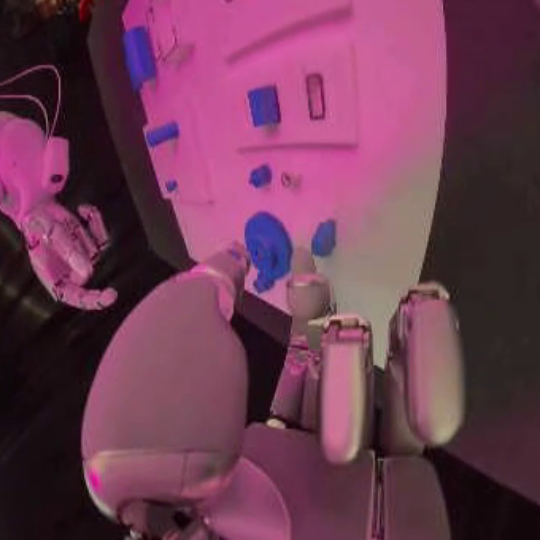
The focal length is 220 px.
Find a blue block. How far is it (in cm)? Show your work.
Position in the image: (264, 102)
Edge pixels: (261, 88), (267, 124)
Size in pixels = sqrt((267 - 261)**2 + (124 - 88)**2) = 36 px
True size ~ 2.3 cm
Distance from the camera = focal length * true size / size in pixels = 220 * 2.3 / 36 = 14.1 cm
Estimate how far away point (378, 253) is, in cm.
16.2
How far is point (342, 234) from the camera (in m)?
0.176
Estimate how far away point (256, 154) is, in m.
0.186
